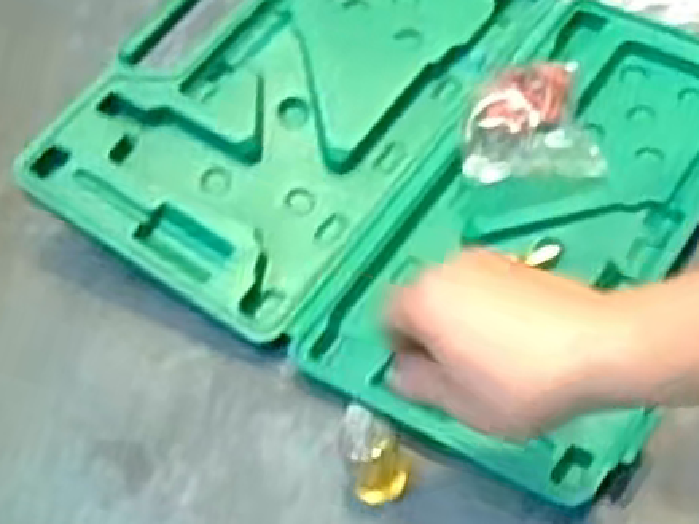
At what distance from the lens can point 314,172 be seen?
802 millimetres

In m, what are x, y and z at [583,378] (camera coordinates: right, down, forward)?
(0.089, 0.044, 0.475)

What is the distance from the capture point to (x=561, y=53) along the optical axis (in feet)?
2.744

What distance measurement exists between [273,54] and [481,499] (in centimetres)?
32.6

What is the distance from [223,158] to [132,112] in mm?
64

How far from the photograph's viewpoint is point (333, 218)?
0.792 meters

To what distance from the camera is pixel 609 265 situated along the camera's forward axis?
2.437ft

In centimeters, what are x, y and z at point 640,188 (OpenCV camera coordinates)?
(17.7, -4.5, 75.7)

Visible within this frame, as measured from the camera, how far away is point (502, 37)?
0.845 m

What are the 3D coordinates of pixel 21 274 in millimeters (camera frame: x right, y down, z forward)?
(-207, 8, 839)

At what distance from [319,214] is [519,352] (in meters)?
0.315

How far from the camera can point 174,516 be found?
70.8 centimetres

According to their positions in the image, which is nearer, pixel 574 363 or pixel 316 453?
pixel 574 363

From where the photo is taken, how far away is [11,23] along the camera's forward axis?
0.989m

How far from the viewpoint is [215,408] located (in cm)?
74.0

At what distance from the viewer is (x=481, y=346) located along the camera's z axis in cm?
51.0

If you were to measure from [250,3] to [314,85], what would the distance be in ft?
0.231

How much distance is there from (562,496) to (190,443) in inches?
8.52

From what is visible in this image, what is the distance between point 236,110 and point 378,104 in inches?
3.57
